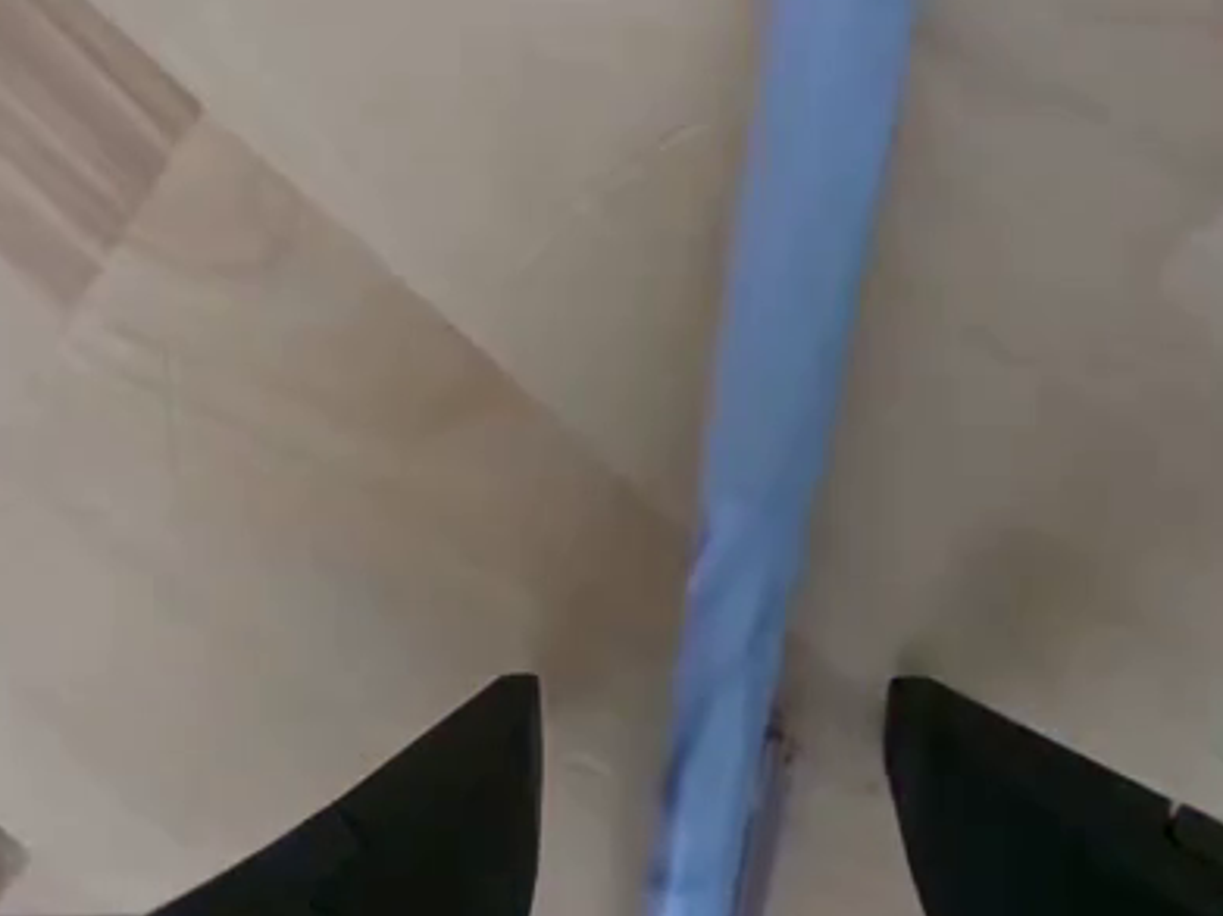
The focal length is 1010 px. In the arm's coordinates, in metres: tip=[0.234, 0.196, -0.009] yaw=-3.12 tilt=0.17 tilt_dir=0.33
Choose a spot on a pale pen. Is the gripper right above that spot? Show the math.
Pale pen: at (752, 511)
Spot straight below the gripper: (711, 713)
Error right in the image ≈ 0.003 m
Error up in the image ≈ 0.025 m
Image right, in the arm's axes = (cos(yaw), sin(yaw)) = (cos(-3.12), sin(-3.12)) = (-1.000, -0.022)
Image up, in the arm's axes = (-sin(yaw), cos(yaw)) = (0.022, -1.000)
Move = error right * image right + error up * image up = 0.003 * (-1.000, -0.022) + 0.025 * (0.022, -1.000) = (-0.002, -0.025) m
Goal = tip + move = (0.234, 0.196) + (-0.002, -0.025) = (0.232, 0.171) m
Length of the move = sqrt((-0.002)^2 + (-0.025)^2) = 0.025 m
Lined up (within 0.02 m)? 0.025 >= 0.02, so no
